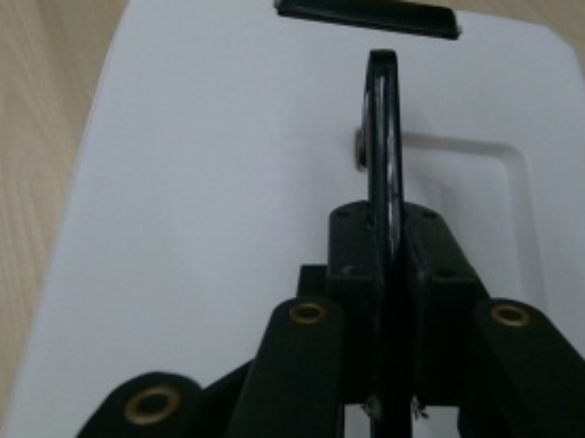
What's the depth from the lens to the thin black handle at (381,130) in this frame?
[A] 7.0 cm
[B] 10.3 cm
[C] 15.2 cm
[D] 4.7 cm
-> B
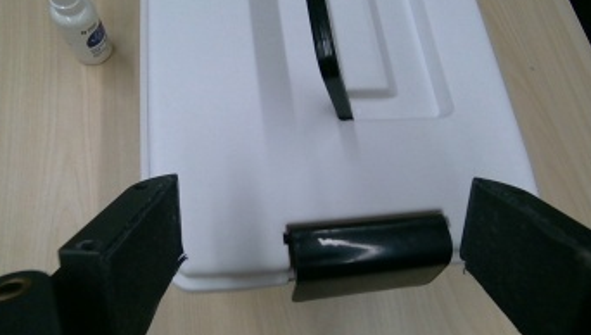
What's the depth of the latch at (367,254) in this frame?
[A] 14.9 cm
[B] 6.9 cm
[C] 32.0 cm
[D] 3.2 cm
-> A
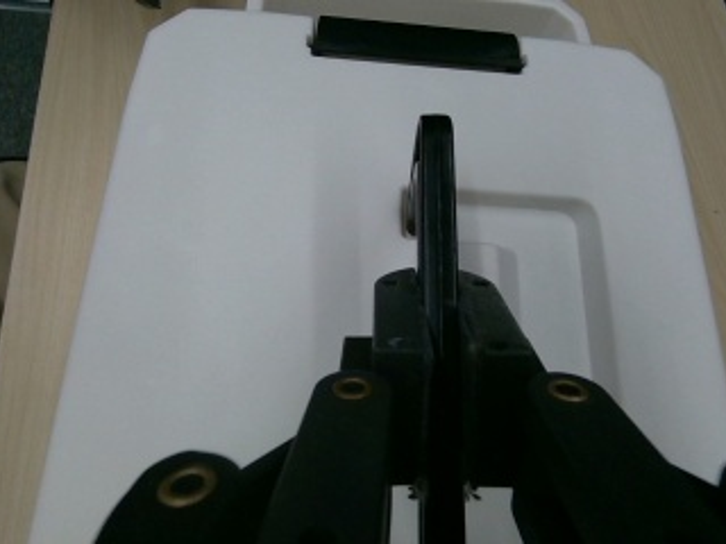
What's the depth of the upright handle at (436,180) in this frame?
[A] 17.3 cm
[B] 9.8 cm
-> B
